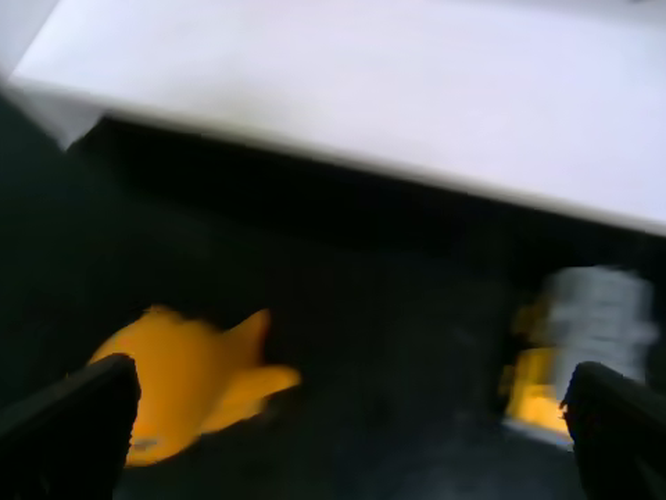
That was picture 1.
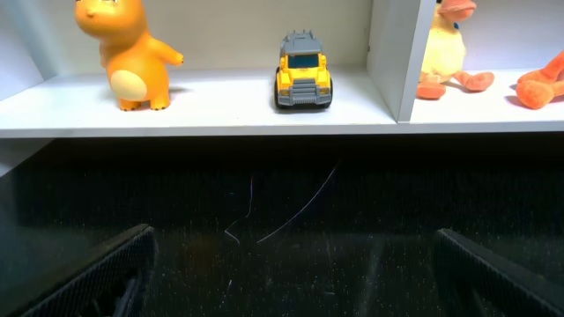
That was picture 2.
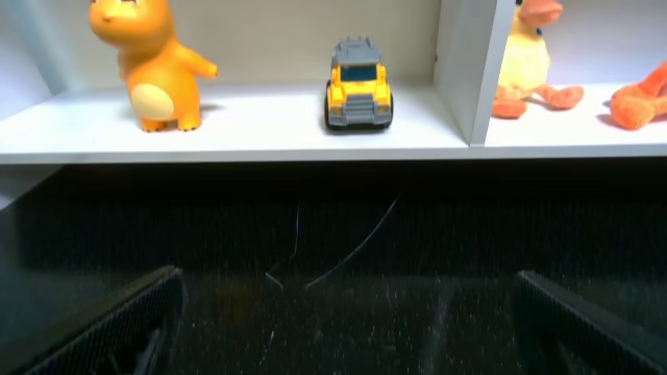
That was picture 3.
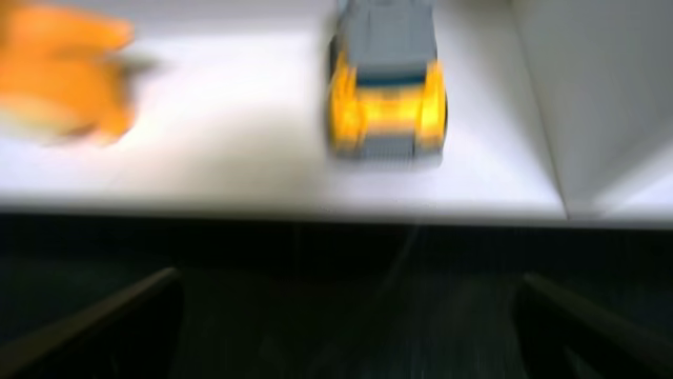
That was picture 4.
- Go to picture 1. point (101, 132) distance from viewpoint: 16 in
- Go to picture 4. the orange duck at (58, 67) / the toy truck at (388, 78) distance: 6 in
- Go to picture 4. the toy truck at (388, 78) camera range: 6 in
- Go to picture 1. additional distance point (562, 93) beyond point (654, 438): 8 in
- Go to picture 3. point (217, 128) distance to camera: 14 in
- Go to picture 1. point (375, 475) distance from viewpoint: 11 in
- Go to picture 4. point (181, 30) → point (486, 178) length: 10 in
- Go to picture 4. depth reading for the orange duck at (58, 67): 7 in
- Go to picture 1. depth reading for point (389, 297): 13 in
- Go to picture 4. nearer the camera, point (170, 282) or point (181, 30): point (170, 282)
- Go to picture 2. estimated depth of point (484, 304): 3 in
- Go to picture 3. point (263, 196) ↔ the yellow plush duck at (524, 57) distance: 12 in
